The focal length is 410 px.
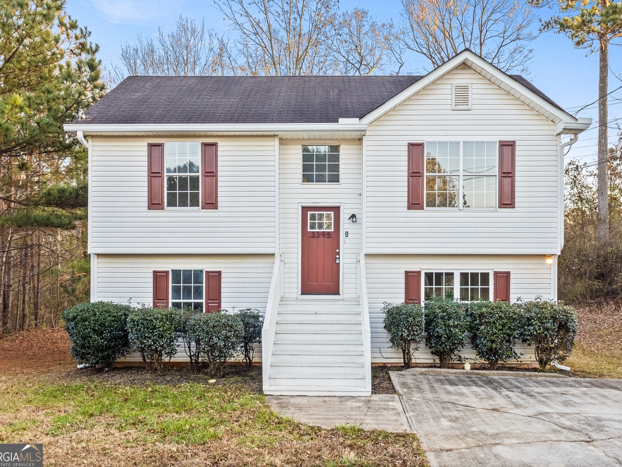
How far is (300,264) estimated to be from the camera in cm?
894

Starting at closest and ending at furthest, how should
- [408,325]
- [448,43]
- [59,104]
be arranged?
1. [408,325]
2. [59,104]
3. [448,43]

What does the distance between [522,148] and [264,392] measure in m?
6.83

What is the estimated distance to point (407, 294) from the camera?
8.52 metres

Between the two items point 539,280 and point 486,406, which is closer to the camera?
point 486,406

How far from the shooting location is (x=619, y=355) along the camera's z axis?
9586 millimetres

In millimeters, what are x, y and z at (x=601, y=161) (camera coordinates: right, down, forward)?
(10855, -2680, 15019)

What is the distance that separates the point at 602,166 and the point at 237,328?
1492 centimetres

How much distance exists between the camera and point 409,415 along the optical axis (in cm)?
544

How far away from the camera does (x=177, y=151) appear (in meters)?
8.61

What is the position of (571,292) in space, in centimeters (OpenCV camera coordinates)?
(957, 218, 1480)

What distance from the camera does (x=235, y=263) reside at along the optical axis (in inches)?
342

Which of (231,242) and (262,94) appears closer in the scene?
(231,242)

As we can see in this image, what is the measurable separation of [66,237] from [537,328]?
16689 mm

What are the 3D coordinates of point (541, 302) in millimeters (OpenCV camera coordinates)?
(4554, 1362, 7957)

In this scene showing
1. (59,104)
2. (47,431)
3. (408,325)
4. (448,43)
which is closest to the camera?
(47,431)

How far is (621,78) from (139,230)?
10.9 metres

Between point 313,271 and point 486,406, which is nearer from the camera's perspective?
point 486,406

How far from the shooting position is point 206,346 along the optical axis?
24.5ft

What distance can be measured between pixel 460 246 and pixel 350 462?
5302mm

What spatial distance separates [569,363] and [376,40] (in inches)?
558

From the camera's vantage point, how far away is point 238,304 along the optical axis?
8.67 meters

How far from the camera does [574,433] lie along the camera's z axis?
483 centimetres
